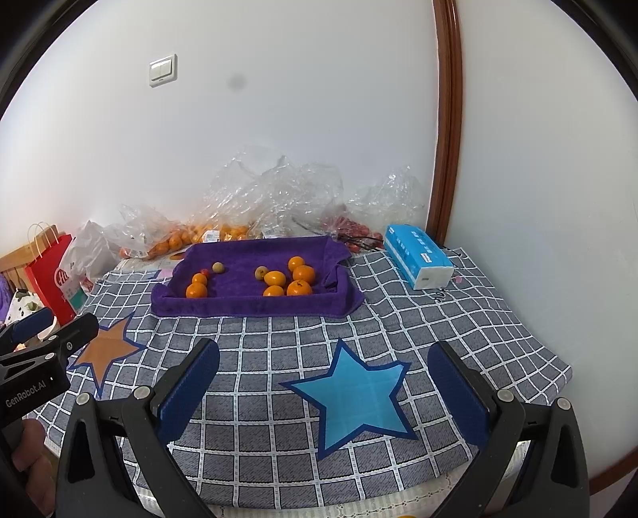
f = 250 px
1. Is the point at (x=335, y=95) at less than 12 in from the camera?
No.
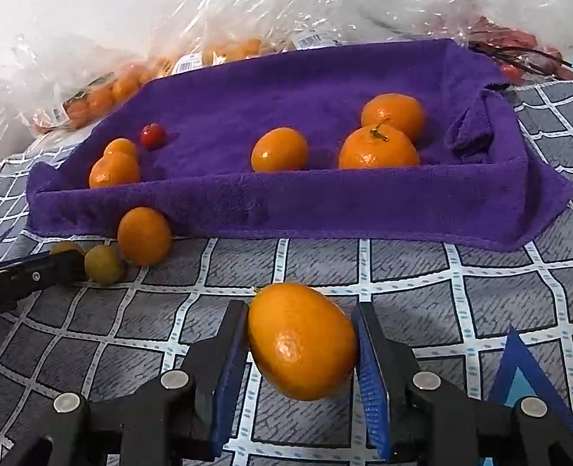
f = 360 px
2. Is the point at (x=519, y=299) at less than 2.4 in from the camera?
No.
